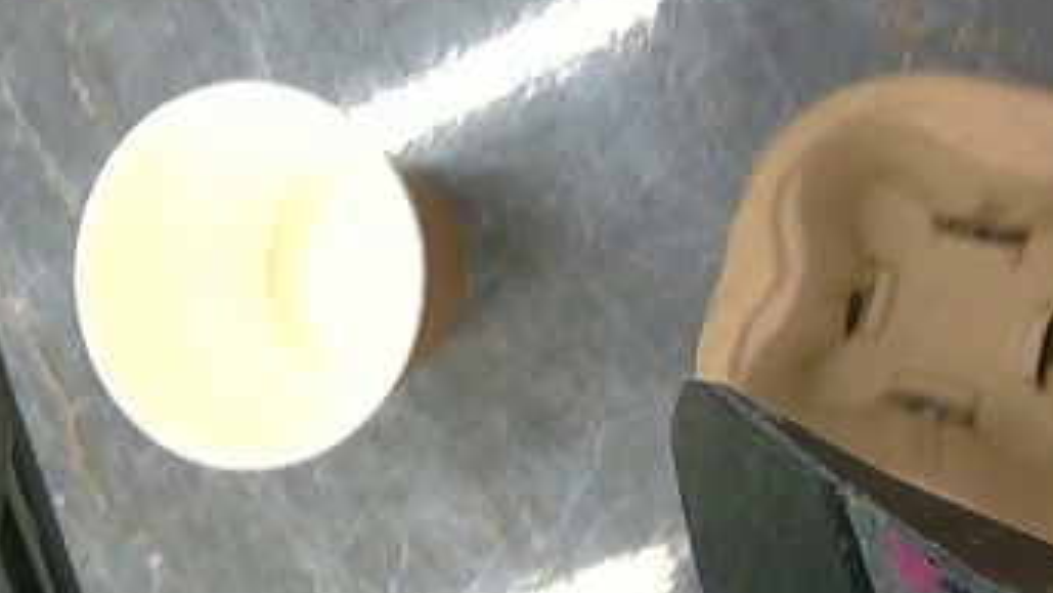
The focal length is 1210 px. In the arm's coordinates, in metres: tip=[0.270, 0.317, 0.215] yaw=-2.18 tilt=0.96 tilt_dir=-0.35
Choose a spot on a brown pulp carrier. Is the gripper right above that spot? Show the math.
Brown pulp carrier: at (1002, 311)
Going straight down, the gripper lands at: (588, 355)
Gap right in the picture ≈ 0.103 m
Gap up in the picture ≈ 0.012 m
Picture right, in the arm's axes = (cos(yaw), sin(yaw)) = (cos(-2.18), sin(-2.18)) = (-0.572, -0.820)
Picture up, in the arm's axes = (-sin(yaw), cos(yaw)) = (0.820, -0.572)
Move = gap right × picture right + gap up × picture up = 0.103 × (-0.572, -0.820) + 0.012 × (0.820, -0.572) = (-0.049, -0.091) m
Goal = tip + move = (0.270, 0.317) + (-0.049, -0.091) = (0.221, 0.226) m
Distance to move = √((-0.049)² + (-0.091)²) = 0.103 m
Lined up (within 0.02 m)? 0.103 ≥ 0.02, so no
